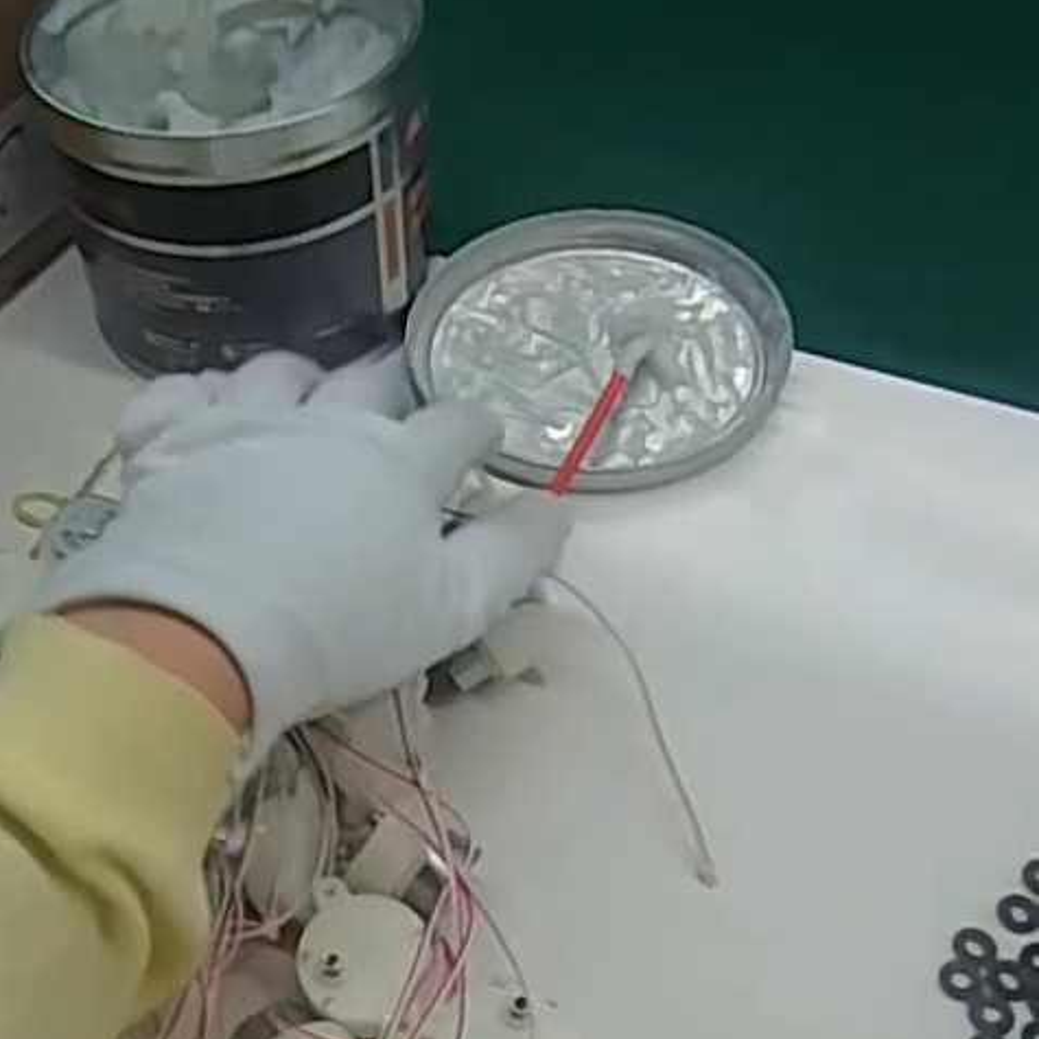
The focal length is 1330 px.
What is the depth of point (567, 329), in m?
0.462
